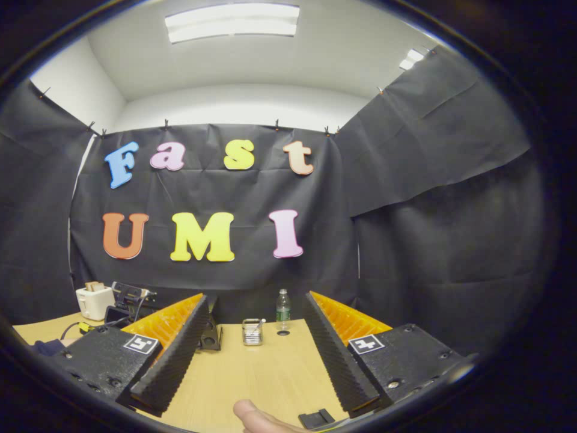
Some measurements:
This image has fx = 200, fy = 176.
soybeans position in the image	no soybeans visible
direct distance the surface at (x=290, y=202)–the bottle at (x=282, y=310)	0.701 m
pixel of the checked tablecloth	not in the image
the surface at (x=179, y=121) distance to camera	1.091 m
